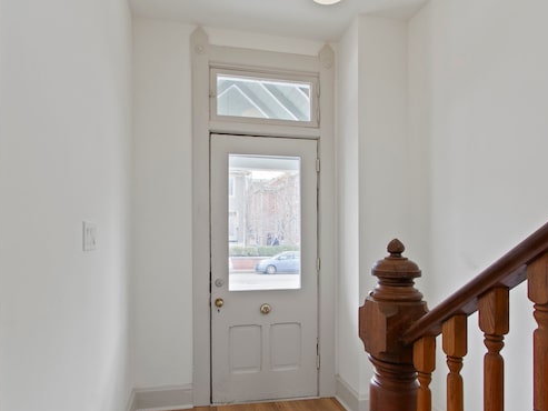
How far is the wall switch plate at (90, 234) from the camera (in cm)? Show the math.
Edge pixels: (88, 221), (88, 251)
True size ≈ 11.8 cm
Size in the image = 251 - 221 = 30 px
Focal length ≈ 370 px
Depth = focal length · true size / size in the image = 370 · 11.8 / 30 = 145.5 cm
